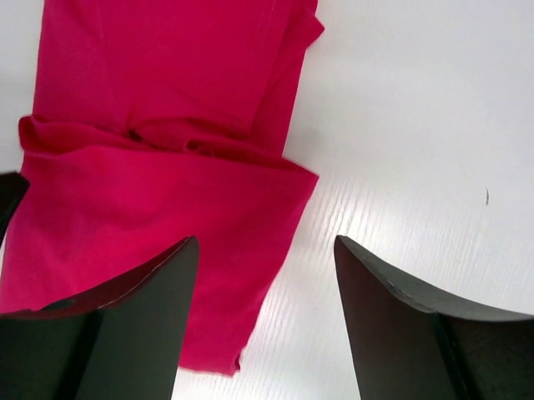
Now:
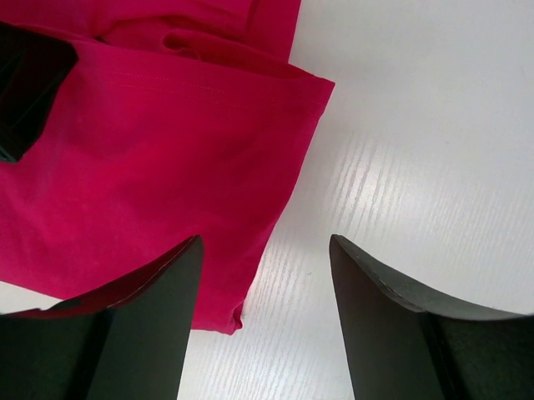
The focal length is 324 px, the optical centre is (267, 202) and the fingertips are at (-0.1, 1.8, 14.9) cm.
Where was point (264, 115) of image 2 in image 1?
[264, 195]
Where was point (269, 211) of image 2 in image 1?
[266, 271]
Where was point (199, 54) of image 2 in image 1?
[213, 151]
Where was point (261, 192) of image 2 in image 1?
[261, 256]
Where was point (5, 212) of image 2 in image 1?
[40, 269]
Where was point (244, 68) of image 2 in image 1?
[248, 160]
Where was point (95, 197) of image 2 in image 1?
[120, 258]
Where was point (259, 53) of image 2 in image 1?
[260, 150]
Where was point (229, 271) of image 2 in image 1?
[233, 324]
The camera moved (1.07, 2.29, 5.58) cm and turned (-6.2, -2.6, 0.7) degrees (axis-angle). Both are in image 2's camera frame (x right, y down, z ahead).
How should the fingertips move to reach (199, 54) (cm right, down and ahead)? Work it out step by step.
Match in image 1: (213, 151)
Lens distortion: small
Corrected for the turn = (213, 151) rotated by (6.2, 2.6, -0.7) degrees = (226, 115)
Shift in y = 115 - 54 = 61 px
Pixels from centre = 115 - 202 = -87 px
Depth = (focal length · move down - pixels from centre · move ahead) / shift = (324 · 2.29 - (-87) · 5.58) / 61 = (741.96 - (-485.46)) / 61 = 1227.42 / 61 = 20.1 cm
Right of the camera = (x - centre x) · depth / focal length = (199 - 267) · 20.1 / 324 = -4.2 cm
Down from the camera = (y - centre y) · depth / focal length = (54 - 202) · 20.1 / 324 = -9.2 cm
Offset = (right, down, depth) - fingertips = (-4.2, -9.2, 20.1) - (-0.1, 1.8, 14.9) = (-4.1, -11.0, 5.2) cm
Would the fingertips close on that exact spot? no
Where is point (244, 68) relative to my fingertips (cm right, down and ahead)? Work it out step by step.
Match in image 1: (248, 160)
Lens distortion: small
Corrected for the turn = (248, 160) rotated by (6.2, 2.6, -0.7) degrees = (262, 124)
Shift in y = 124 - 68 = 56 px
Pixels from centre = 124 - 202 = -78 px
Depth = (focal length · move down - pixels from centre · move ahead) / shift = (324 · 2.29 - (-78) · 5.58) / 56 = (741.96 - (-435.24)) / 56 = 1177.2 / 56 = 21.0 cm
Right of the camera = (x - centre x) · depth / focal length = (244 - 267) · 21.0 / 324 = -1.5 cm
Down from the camera = (y - centre y) · depth / focal length = (68 - 202) · 21.0 / 324 = -8.7 cm
Offset = (right, down, depth) - fingertips = (-1.5, -8.7, 21.0) - (-0.1, 1.8, 14.9) = (-1.4, -10.5, 6.1) cm
Would the fingertips close on that exact spot? no
